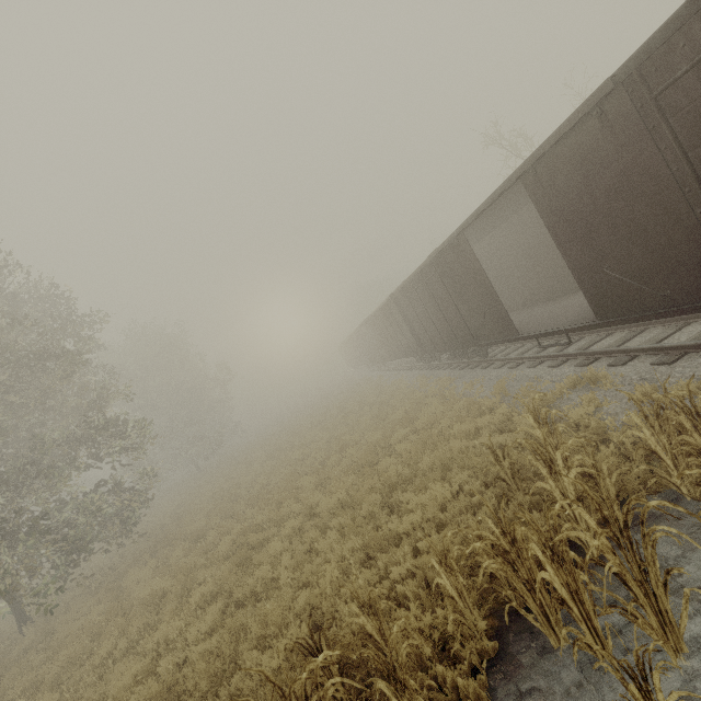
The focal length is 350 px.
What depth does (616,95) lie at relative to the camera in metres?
4.99

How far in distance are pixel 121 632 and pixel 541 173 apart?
562 inches

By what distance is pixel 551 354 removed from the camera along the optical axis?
10.4m

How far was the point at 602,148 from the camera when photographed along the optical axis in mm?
5500

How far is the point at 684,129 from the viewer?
14.9 feet

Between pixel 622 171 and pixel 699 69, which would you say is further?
pixel 622 171

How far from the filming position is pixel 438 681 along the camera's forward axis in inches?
155

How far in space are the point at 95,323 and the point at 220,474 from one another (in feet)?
48.9

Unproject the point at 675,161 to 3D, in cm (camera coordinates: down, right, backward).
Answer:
(-258, 443, -478)

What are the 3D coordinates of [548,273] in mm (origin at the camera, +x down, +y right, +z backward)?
(-2742, 7020, -12445)

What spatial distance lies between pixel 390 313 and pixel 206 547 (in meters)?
14.2

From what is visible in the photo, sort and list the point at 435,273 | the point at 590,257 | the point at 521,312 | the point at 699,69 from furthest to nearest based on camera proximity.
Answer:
the point at 521,312 > the point at 435,273 > the point at 590,257 > the point at 699,69

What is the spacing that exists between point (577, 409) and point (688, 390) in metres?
3.37

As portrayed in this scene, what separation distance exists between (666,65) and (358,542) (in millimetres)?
8885

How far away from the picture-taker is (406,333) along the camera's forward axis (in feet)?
63.6

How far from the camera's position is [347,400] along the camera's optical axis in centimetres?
2905

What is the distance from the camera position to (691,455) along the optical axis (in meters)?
4.13

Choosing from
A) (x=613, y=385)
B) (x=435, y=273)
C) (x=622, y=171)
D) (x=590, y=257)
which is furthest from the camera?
(x=435, y=273)

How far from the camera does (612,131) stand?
17.3ft

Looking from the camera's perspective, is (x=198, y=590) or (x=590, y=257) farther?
(x=198, y=590)

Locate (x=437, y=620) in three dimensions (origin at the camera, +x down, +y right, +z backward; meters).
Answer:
(3.24, 1.05, -4.21)

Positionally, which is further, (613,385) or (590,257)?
(613,385)

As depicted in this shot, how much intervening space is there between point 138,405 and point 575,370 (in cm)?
3169
